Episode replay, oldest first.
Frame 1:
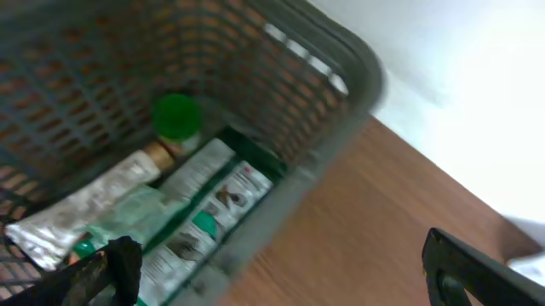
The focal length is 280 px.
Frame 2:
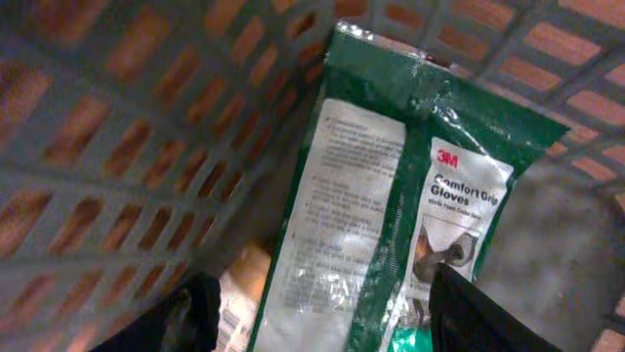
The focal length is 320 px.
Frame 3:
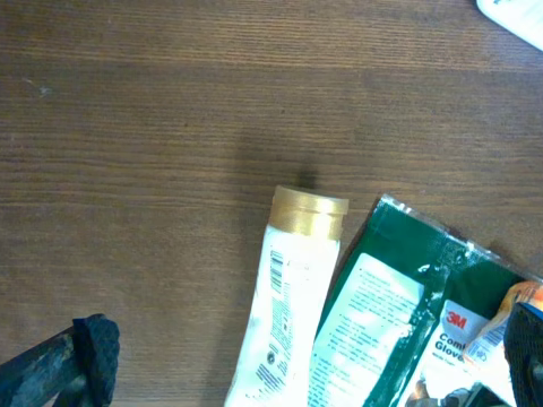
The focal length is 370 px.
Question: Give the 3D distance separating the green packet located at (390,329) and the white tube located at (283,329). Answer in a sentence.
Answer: The distance separating the green packet located at (390,329) and the white tube located at (283,329) is roughly 8.4 cm.

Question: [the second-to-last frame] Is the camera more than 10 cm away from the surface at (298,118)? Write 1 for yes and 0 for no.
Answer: 1

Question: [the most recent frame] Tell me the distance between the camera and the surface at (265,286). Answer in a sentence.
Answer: As far as I can tell, the surface at (265,286) is 22.9 cm from the camera.

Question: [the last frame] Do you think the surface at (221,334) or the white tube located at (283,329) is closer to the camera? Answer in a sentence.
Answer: In the depth comparison of the surface at (221,334) and the white tube located at (283,329), the closer one is the white tube located at (283,329).

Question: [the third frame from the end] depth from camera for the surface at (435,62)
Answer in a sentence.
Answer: The camera sees the surface at (435,62) at a depth of 48.1 cm.

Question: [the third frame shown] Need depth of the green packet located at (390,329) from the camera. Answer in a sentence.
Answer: From the lens, the green packet located at (390,329) is about 25.2 cm away.

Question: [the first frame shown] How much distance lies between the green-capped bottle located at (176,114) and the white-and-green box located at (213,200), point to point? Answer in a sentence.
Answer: The Euclidean distance from the green-capped bottle located at (176,114) to the white-and-green box located at (213,200) measures 13.9 cm.

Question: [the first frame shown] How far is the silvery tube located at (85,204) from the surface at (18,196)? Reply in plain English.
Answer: Straight-line distance, the silvery tube located at (85,204) to the surface at (18,196): 7.3 cm.

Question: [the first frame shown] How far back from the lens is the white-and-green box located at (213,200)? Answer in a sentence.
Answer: The white-and-green box located at (213,200) has a depth from the camera of 41.9 cm.

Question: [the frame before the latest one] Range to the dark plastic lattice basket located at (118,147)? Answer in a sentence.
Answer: From the lens, the dark plastic lattice basket located at (118,147) is about 12.6 cm away.

